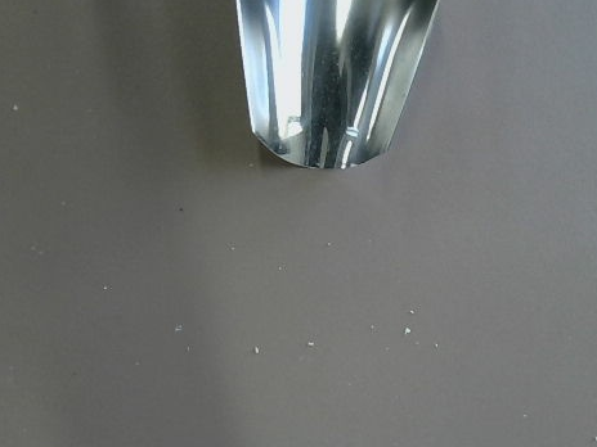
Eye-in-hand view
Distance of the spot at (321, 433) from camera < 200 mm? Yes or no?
No.
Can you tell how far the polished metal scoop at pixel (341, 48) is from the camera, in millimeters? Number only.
290
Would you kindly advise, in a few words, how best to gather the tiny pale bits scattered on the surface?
Sweep them together gently
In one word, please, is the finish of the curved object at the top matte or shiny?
Shiny
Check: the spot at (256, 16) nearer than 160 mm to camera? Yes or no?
No.
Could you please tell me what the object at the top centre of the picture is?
A metal scoop
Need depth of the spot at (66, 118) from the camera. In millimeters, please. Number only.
315
